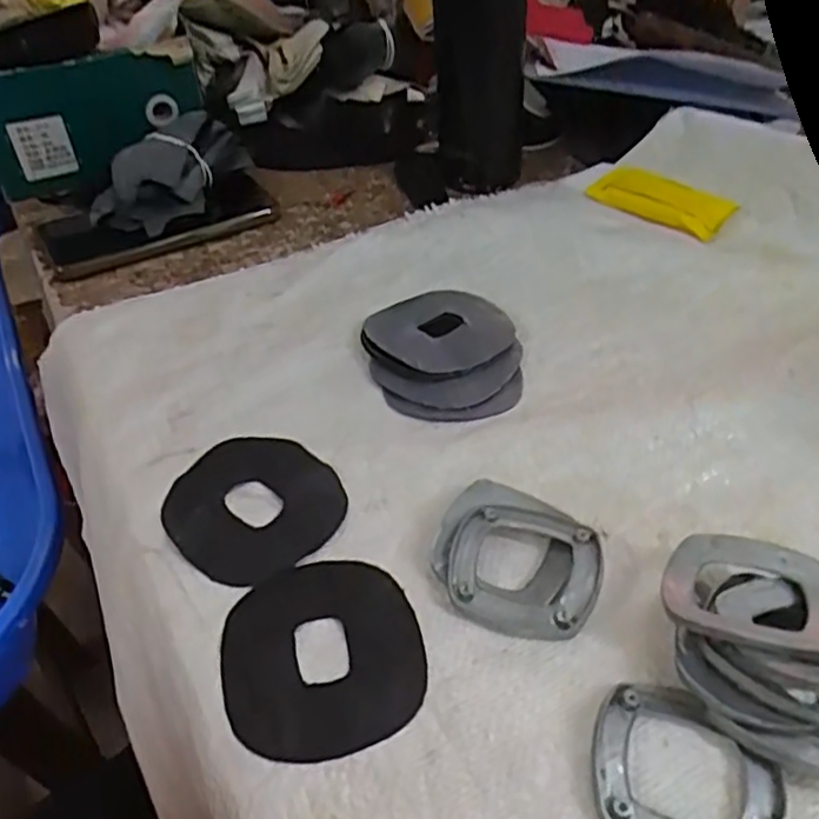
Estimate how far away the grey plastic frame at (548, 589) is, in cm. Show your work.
Endpoints: (439, 531), (598, 597)
Actual size: about 7.3 cm
Size in the image = sqrt((598 - 439)^2 + (597 - 531)^2) = 172 px
Focal length: about 740 px
Distance = focal length * actual size / size in the image = 740 * 7.3 / 172 = 31.4 cm
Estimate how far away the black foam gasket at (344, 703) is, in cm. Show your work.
Endpoints: (220, 663), (427, 663)
Actual size: about 8.2 cm
Size in the image = 427 - 220 = 207 px
Distance = focal length * actual size / size in the image = 740 * 8.2 / 207 = 29.3 cm
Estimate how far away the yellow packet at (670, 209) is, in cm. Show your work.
Endpoints: (597, 179), (722, 225)
Actual size: about 9.8 cm
Size in the image = sqrt((722 - 597)^2 + (225 - 179)^2) = 133 px
Distance = focal length * actual size / size in the image = 740 * 9.8 / 133 = 54.5 cm
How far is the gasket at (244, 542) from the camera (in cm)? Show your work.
Endpoints: (192, 565), (312, 454)
Actual size: about 7.7 cm
Size in the image = sqrt((312 - 192)^2 + (565 - 454)^2) = 163 px
Distance = focal length * actual size / size in the image = 740 * 7.7 / 163 = 35.0 cm
